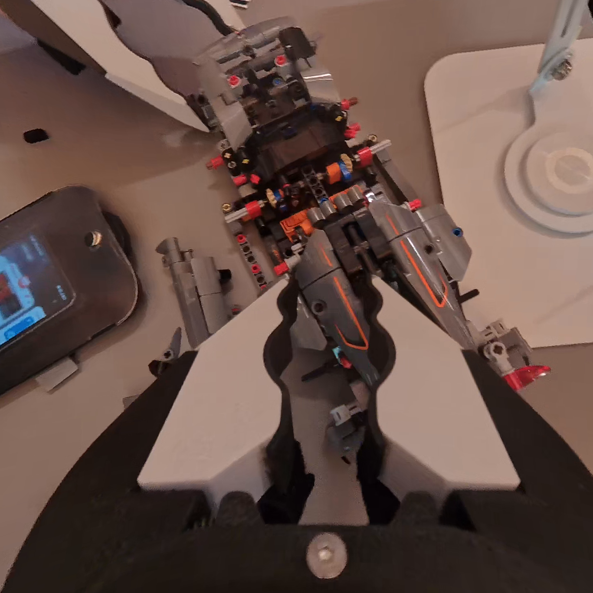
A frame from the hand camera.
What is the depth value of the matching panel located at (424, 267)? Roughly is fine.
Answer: 167 millimeters
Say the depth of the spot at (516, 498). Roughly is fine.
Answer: 55 millimeters
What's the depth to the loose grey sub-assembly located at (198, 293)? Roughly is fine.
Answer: 221 millimeters
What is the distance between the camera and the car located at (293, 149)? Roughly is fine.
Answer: 217 millimeters
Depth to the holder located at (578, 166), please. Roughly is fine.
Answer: 219 millimeters
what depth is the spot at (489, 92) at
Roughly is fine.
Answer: 253 millimeters
